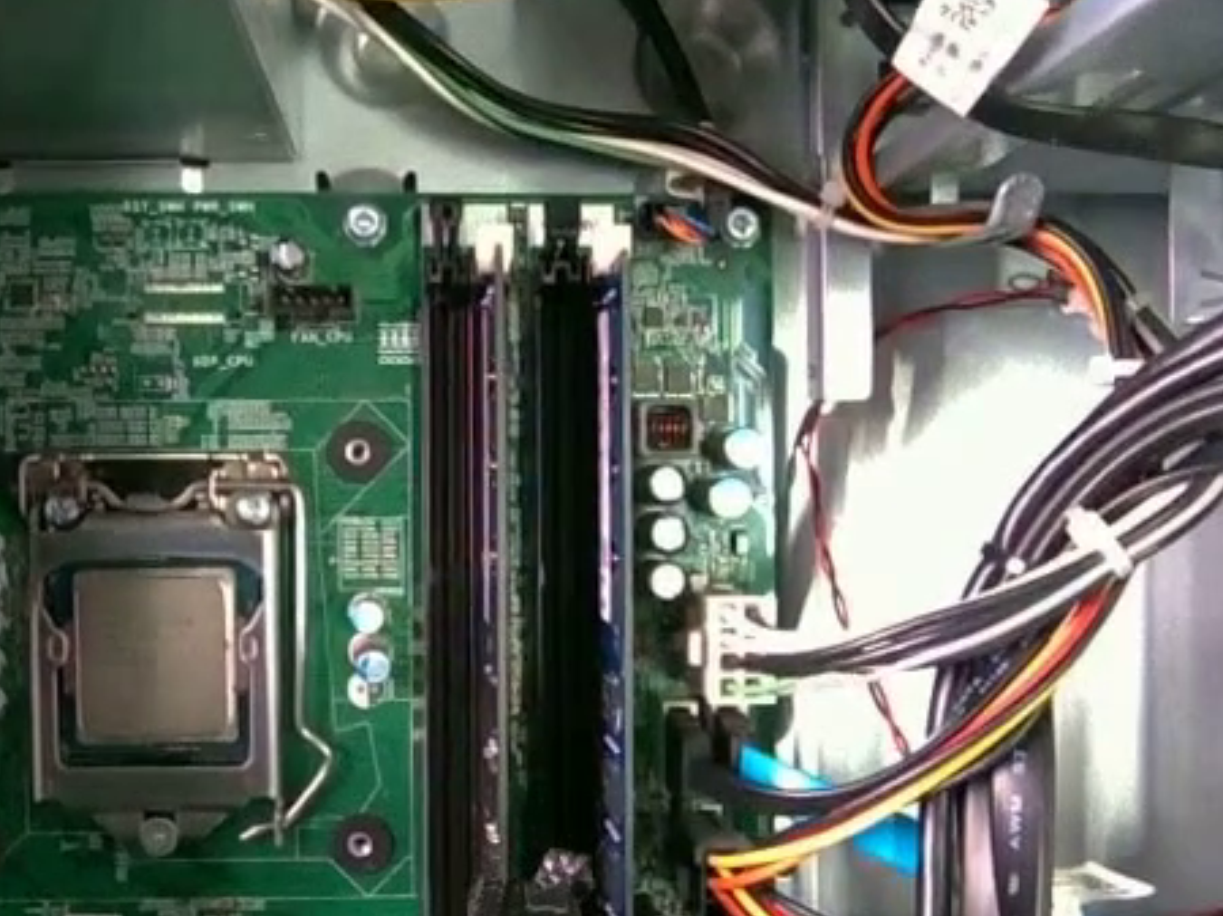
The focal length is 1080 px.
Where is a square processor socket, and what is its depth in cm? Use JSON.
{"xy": [156, 629], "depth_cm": 20.0}
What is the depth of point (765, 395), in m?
0.21
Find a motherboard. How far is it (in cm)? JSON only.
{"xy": [6, 506], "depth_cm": 20.4}
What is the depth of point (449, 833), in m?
0.21
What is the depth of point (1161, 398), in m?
0.16
